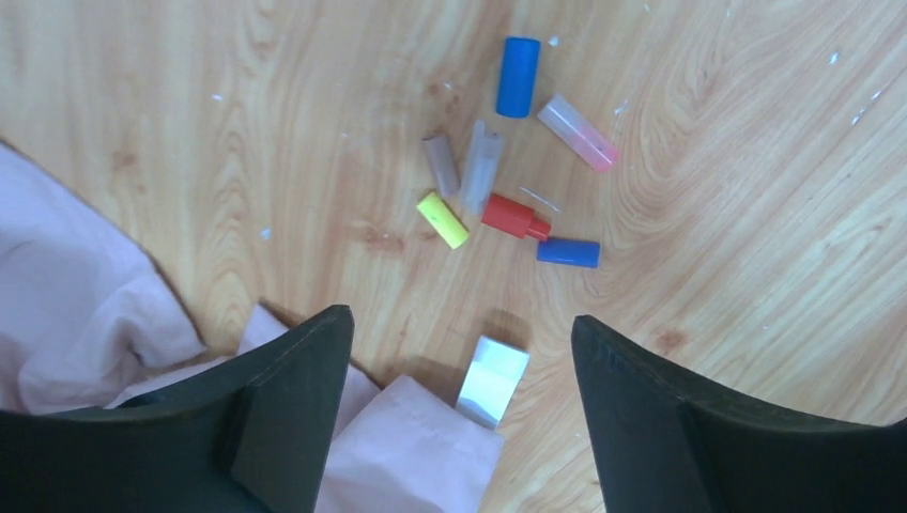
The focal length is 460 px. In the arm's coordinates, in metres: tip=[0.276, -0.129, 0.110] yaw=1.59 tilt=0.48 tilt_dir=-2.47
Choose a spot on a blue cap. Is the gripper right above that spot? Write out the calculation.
Blue cap: at (521, 47)
Where the gripper would land: (520, 213)
Error right in the picture ≈ -0.004 m
Error up in the picture ≈ 0.075 m
Picture right, in the arm's axes = (cos(yaw), sin(yaw)) = (cos(1.59), sin(1.59)) = (-0.019, 1.000)
Picture up, in the arm's axes = (-sin(yaw), cos(yaw)) = (-1.000, -0.019)
Move = error right × picture right + error up × picture up = -0.004 × (-0.019, 1.000) + 0.075 × (-1.000, -0.019) = (-0.075, -0.005) m
New position = tip + move = (0.276, -0.129) + (-0.075, -0.005) = (0.201, -0.134) m
Length of the move = √((-0.075)² + (-0.005)²) = 0.075 m
Lined up (within 0.02 m)? 0.075 ≥ 0.02, so no
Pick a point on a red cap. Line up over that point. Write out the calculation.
Red cap: at (508, 216)
Where the gripper would land: (520, 213)
Error right in the picture ≈ -0.006 m
Error up in the picture ≈ -0.002 m
Picture right, in the arm's axes = (cos(yaw), sin(yaw)) = (cos(1.59), sin(1.59)) = (-0.019, 1.000)
Picture up, in the arm's axes = (-sin(yaw), cos(yaw)) = (-1.000, -0.019)
Move = error right × picture right + error up × picture up = -0.006 × (-0.019, 1.000) + (-0.002) × (-1.000, -0.019) = (0.002, -0.006) m
New position = tip + move = (0.276, -0.129) + (0.002, -0.006) = (0.278, -0.135) m
Length of the move = √(0.002² + (-0.006)²) = 0.006 m
Lined up already (within 0.02 m)? 0.006 < 0.02, so yes
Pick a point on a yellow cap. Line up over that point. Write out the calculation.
Yellow cap: at (439, 216)
Where the gripper would land: (520, 213)
Error right in the picture ≈ -0.041 m
Error up in the picture ≈ -0.006 m
Picture right, in the arm's axes = (cos(yaw), sin(yaw)) = (cos(1.59), sin(1.59)) = (-0.019, 1.000)
Picture up, in the arm's axes = (-sin(yaw), cos(yaw)) = (-1.000, -0.019)
Move = error right × picture right + error up × picture up = -0.041 × (-0.019, 1.000) + (-0.006) × (-1.000, -0.019) = (0.007, -0.041) m
New position = tip + move = (0.276, -0.129) + (0.007, -0.041) = (0.283, -0.170) m
Length of the move = √(0.007² + (-0.041)²) = 0.042 m
Lined up already (within 0.02 m)? 0.042 ≥ 0.02, so no
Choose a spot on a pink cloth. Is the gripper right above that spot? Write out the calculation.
Pink cloth: at (95, 326)
Where the gripper would land: (520, 213)
Error right in the picture ≈ -0.293 m
Error up in the picture ≈ -0.111 m
Picture right, in the arm's axes = (cos(yaw), sin(yaw)) = (cos(1.59), sin(1.59)) = (-0.019, 1.000)
Picture up, in the arm's axes = (-sin(yaw), cos(yaw)) = (-1.000, -0.019)
Move = error right × picture right + error up × picture up = -0.293 × (-0.019, 1.000) + (-0.111) × (-1.000, -0.019) = (0.117, -0.291) m
New position = tip + move = (0.276, -0.129) + (0.117, -0.291) = (0.393, -0.420) m
Length of the move = √(0.117² + (-0.291)²) = 0.314 m
Lined up (within 0.02 m)? 0.314 ≥ 0.02, so no
